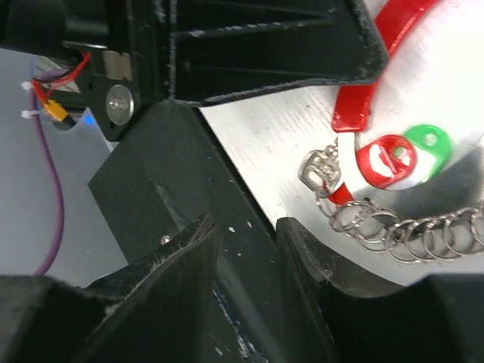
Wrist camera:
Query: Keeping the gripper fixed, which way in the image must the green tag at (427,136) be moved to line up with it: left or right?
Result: Left.
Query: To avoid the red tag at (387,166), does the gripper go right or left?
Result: Left.
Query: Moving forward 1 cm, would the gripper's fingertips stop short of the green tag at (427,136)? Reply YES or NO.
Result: YES.
